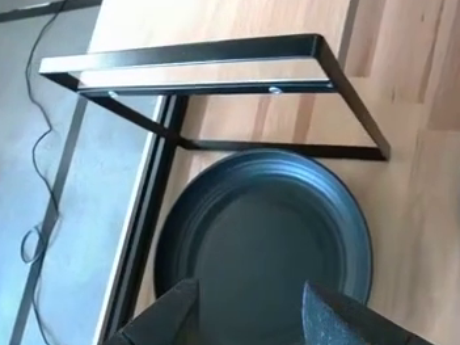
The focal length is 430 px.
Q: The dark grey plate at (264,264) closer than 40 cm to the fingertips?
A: Yes.
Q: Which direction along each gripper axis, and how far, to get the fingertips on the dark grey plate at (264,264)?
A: Right by 2.8 cm, down by 10.2 cm, forward by 23.7 cm.
